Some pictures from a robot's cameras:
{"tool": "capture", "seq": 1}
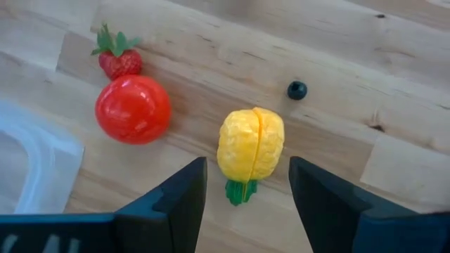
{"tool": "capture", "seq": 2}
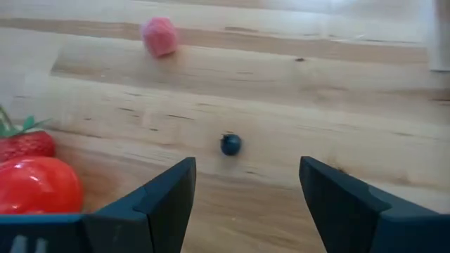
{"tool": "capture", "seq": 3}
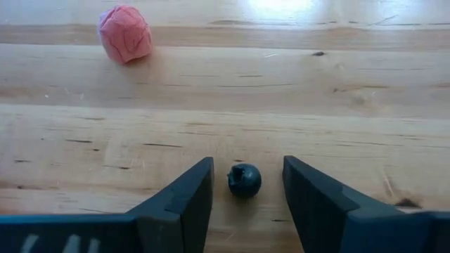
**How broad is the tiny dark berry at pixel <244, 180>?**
~0.6 inches.

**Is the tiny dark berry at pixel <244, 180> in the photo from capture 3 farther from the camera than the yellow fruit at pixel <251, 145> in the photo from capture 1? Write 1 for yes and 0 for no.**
0

